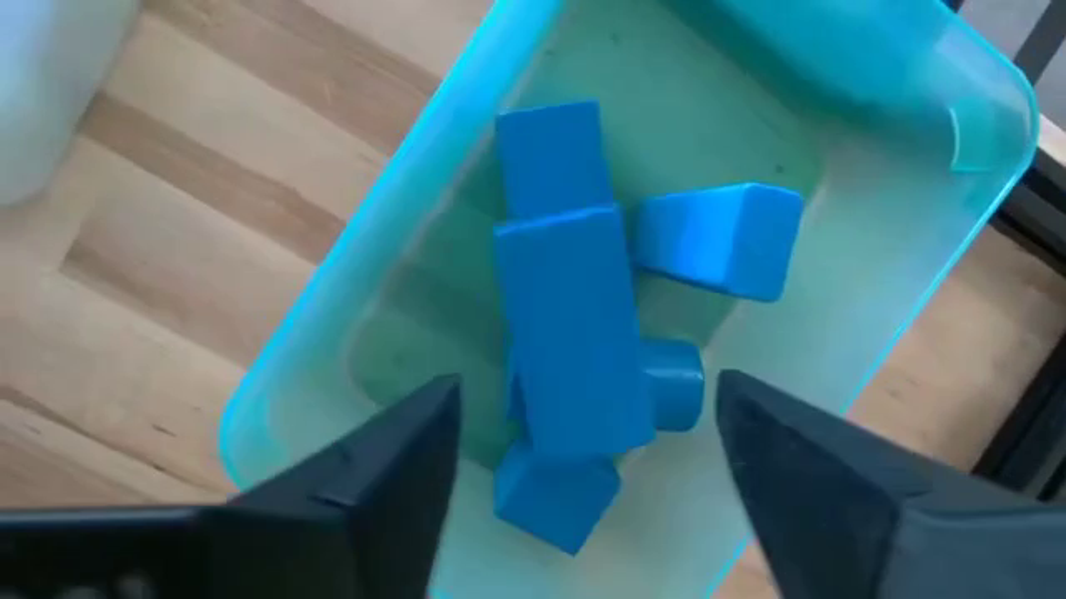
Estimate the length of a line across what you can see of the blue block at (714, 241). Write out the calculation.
Actual span ≈ 2.3 cm
Edges: (705, 286), (725, 188)
Span in the image = sqrt((725 - 705)^2 + (286 - 188)^2) = 100 px
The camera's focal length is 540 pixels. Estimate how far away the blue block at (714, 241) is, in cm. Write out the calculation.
Distance = focal length * actual span / span in the image = 540 * 2.3 / 100 = 12.4 cm
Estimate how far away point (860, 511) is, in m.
0.065
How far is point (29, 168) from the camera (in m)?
0.164
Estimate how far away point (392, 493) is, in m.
0.070
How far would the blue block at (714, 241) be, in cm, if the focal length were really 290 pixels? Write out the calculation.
Distance = focal length * actual span / span in the image = 290 * 2.3 / 100 = 6.7 cm
